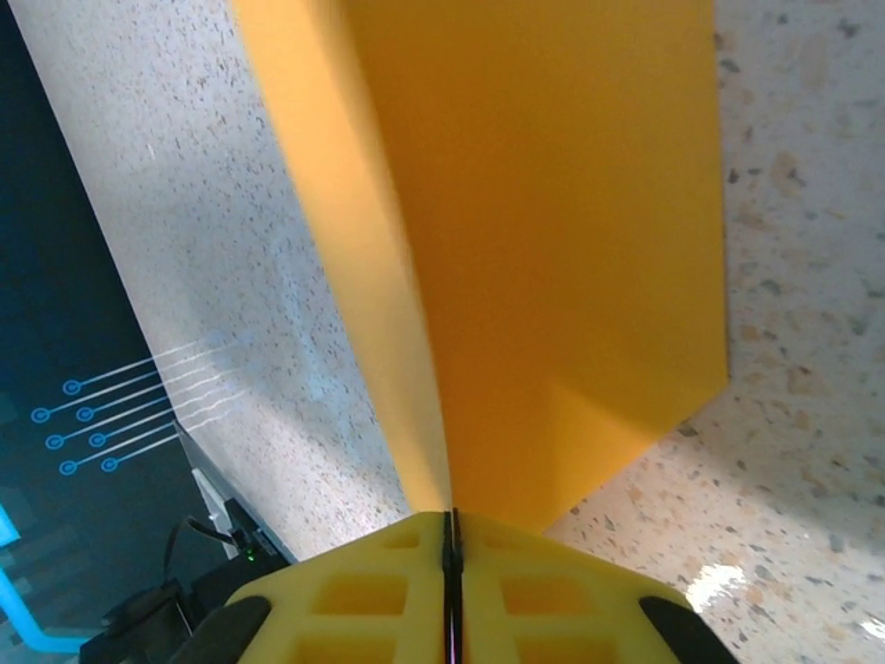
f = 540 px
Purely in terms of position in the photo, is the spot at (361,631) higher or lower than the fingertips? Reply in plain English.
In the photo, the spot at (361,631) appears lower than the fingertips.
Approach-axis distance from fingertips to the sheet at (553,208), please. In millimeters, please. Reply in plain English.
The approach depth from the fingertips to the sheet at (553,208) is about 7 mm.
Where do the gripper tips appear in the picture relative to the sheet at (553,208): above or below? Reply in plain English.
The gripper tips appear below the sheet at (553,208) in the picture.
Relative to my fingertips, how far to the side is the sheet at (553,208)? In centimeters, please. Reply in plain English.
The lateral offset of the sheet at (553,208) from the gripper fingertips is 1.4 cm to the right.
